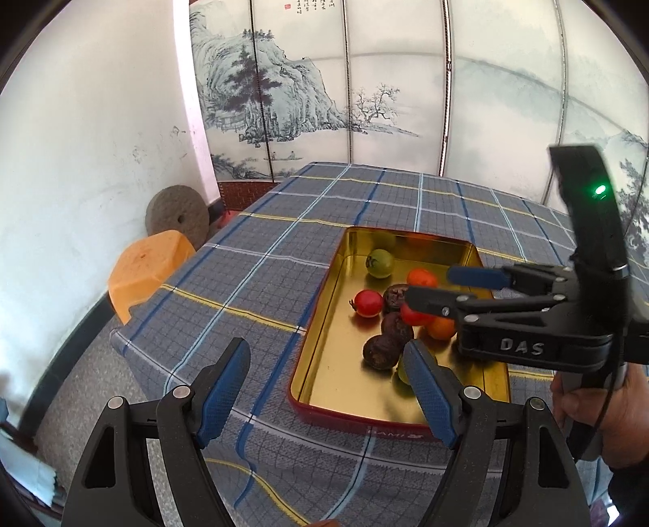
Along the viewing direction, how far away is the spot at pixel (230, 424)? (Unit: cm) about 18.4cm
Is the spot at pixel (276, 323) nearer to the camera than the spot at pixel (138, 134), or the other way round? the spot at pixel (276, 323)
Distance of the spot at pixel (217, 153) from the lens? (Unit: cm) about 142.4cm
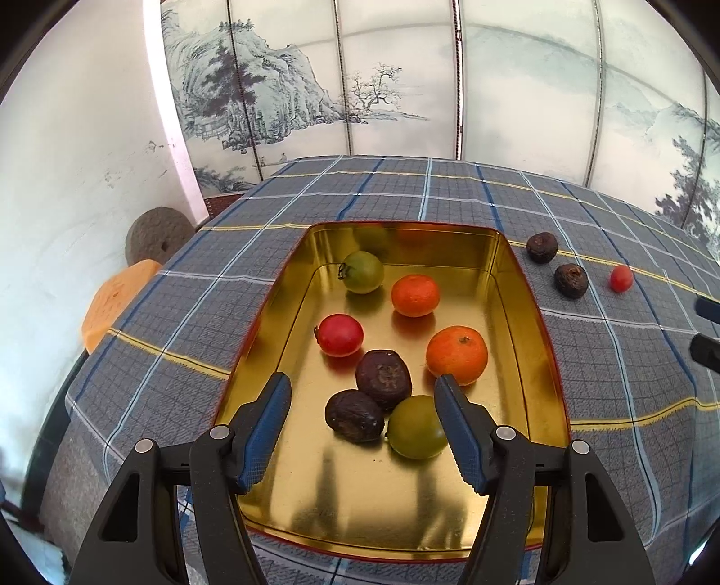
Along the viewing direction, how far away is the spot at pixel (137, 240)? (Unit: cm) about 105.5cm
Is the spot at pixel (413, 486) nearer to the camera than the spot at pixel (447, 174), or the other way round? the spot at pixel (413, 486)
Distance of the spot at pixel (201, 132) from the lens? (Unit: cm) about 109.1cm
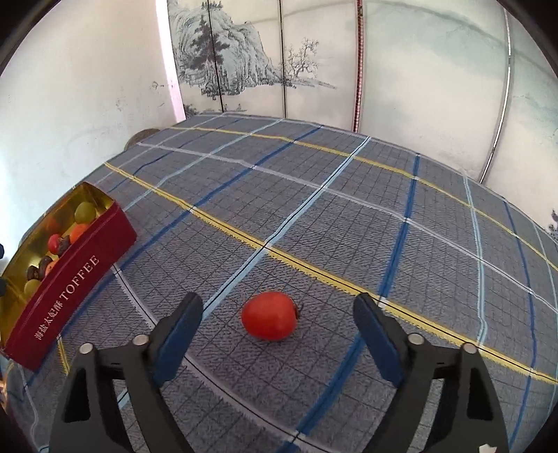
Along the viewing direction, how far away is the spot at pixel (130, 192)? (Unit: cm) about 27.2cm
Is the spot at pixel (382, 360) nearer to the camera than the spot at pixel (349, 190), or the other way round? the spot at pixel (382, 360)
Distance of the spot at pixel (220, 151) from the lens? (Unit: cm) about 33.2cm
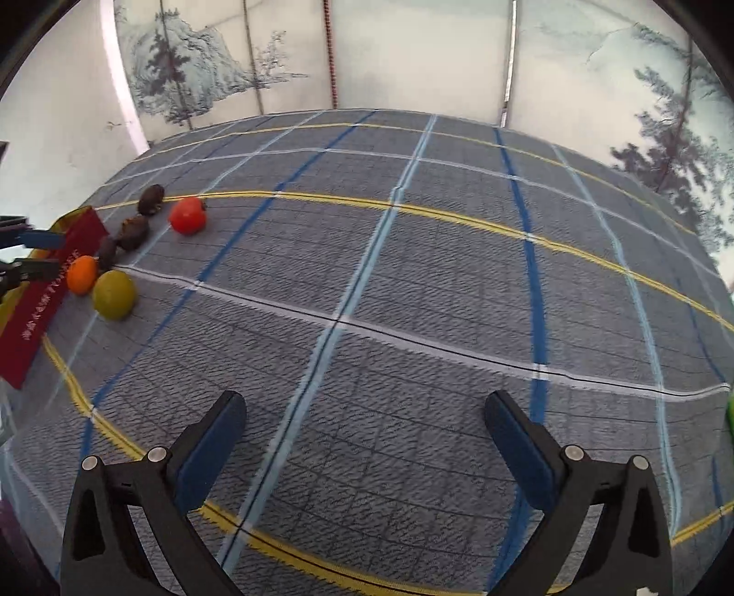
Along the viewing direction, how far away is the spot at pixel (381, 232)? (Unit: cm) about 18.4cm
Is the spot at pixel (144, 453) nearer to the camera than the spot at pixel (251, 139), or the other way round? the spot at pixel (144, 453)
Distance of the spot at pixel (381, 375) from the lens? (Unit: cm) about 12.4cm
